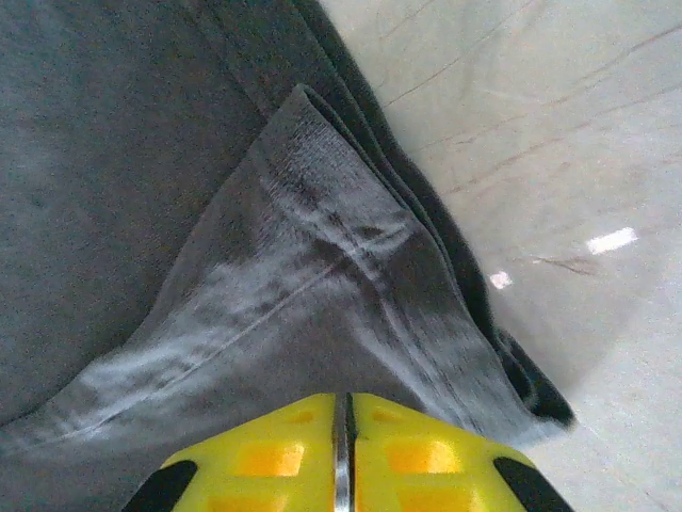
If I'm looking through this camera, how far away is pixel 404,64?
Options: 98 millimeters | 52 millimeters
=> 98 millimeters
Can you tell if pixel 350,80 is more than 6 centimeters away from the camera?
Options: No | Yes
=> Yes
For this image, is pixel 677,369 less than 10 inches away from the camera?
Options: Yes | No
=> Yes
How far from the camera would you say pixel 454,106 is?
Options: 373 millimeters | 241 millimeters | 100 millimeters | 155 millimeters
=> 100 millimeters
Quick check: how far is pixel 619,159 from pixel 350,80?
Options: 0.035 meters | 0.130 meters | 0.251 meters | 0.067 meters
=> 0.067 meters
